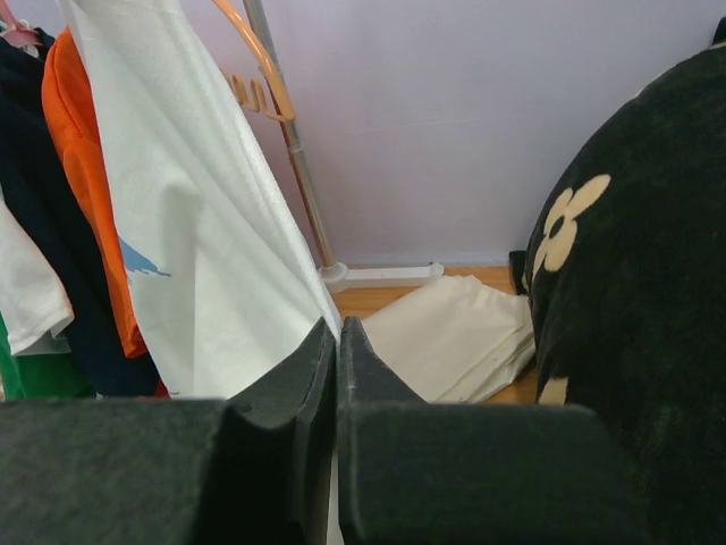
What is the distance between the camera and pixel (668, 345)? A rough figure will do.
22 cm
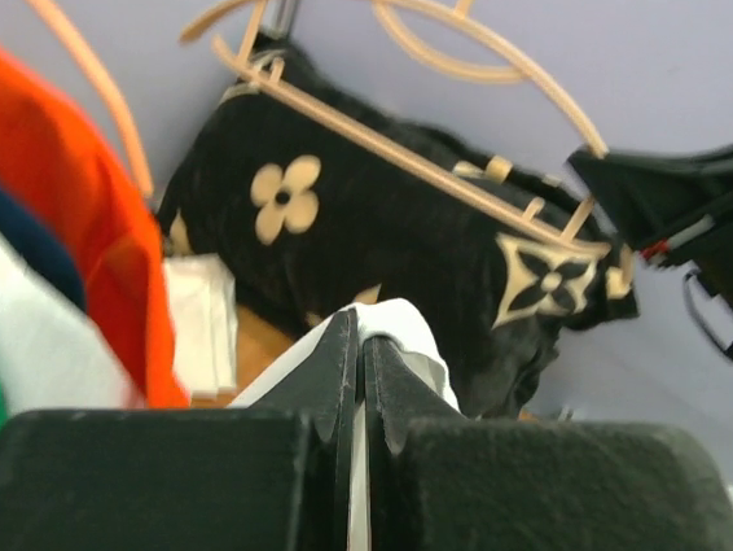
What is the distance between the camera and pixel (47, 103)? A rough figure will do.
21 cm
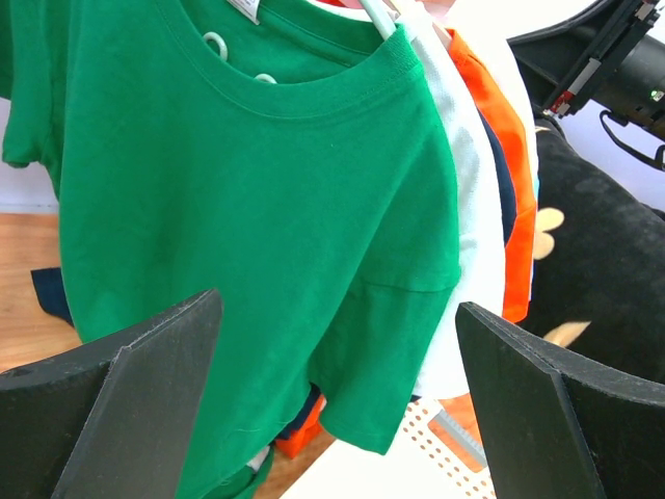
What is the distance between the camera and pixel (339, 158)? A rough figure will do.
24 cm
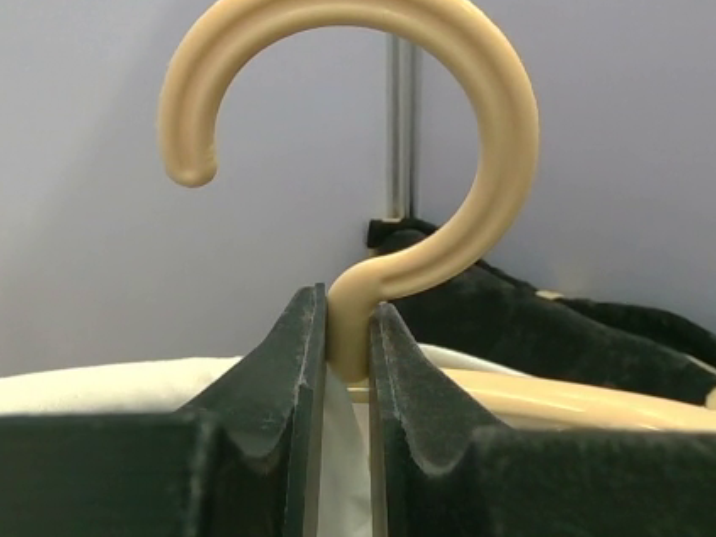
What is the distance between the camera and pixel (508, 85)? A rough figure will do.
10 cm
